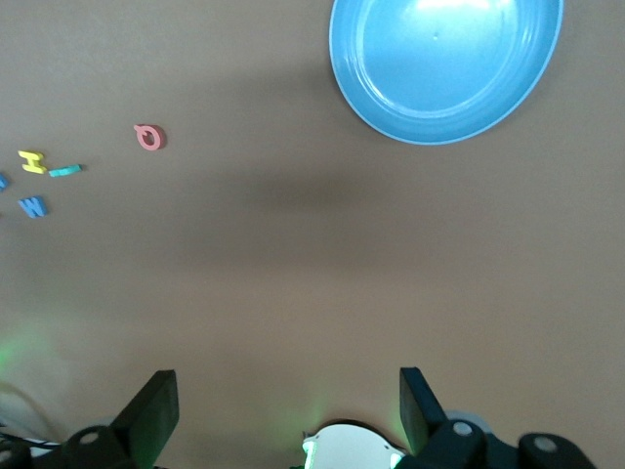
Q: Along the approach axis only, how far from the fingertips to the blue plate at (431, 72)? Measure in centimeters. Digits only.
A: 22.9
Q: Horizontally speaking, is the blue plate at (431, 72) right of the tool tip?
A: yes
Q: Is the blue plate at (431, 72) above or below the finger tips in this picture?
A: above
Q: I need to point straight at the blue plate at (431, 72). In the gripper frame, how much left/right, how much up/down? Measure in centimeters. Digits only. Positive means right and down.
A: [12.8, -19.5]
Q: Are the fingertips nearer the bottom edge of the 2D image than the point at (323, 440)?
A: no
